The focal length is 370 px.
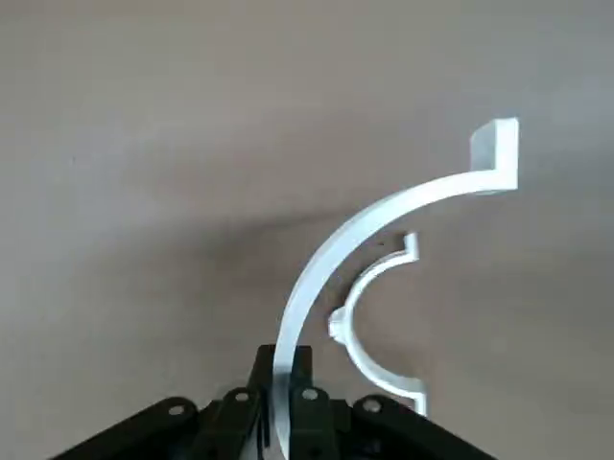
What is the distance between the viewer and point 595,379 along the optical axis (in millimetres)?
266

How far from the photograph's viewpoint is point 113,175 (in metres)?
0.296

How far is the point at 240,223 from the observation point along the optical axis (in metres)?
0.286

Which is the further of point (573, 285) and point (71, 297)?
point (71, 297)

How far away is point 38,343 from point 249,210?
0.225 m

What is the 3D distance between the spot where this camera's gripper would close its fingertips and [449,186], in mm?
95

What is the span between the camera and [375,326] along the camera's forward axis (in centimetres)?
28.3

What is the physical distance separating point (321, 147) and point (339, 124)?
2.0 cm

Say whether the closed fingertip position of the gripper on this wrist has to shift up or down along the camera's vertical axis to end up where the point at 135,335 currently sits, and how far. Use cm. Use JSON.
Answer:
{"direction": "down", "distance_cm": 3.3}

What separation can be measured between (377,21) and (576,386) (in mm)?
299

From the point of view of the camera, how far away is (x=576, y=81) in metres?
0.244

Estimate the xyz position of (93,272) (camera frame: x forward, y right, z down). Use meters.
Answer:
(0.308, -0.179, 0.034)

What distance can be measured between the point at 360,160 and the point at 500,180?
0.486 ft

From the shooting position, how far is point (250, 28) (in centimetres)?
27.0

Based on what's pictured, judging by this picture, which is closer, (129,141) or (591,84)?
(591,84)

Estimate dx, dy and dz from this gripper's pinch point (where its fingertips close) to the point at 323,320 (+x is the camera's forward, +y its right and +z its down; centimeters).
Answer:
(12.9, 2.0, 1.4)

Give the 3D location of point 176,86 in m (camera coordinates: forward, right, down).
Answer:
(0.281, -0.101, -0.110)

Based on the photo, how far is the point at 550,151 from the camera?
0.823 ft

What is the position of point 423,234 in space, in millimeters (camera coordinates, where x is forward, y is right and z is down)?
(270, 84, 2)

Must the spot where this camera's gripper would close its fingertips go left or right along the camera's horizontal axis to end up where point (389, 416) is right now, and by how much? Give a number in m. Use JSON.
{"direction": "right", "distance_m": 0.030}

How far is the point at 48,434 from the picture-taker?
0.329 meters

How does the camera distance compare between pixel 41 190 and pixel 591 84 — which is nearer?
pixel 591 84

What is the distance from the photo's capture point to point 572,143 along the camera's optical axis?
248 mm

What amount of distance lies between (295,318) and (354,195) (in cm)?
15.5

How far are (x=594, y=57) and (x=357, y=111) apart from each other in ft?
0.512
